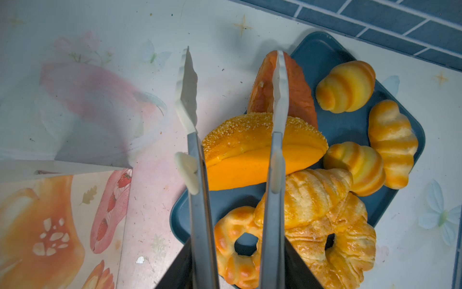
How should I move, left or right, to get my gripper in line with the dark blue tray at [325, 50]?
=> Right, I think.
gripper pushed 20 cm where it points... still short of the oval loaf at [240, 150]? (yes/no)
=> no
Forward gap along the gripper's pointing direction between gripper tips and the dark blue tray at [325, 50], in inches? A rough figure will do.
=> Close to 10 in.
